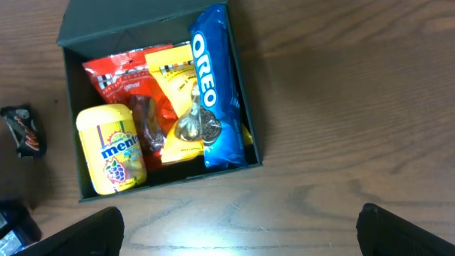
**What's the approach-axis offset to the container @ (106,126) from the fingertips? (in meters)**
0.155

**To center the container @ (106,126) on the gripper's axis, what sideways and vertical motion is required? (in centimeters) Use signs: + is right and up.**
-13.5, -2.4

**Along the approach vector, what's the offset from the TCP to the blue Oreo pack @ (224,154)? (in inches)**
5.4

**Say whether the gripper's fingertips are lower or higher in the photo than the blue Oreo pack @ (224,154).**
Lower.

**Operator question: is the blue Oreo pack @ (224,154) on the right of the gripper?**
No.

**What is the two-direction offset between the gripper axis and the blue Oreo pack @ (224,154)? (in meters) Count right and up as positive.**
-0.014, -0.046

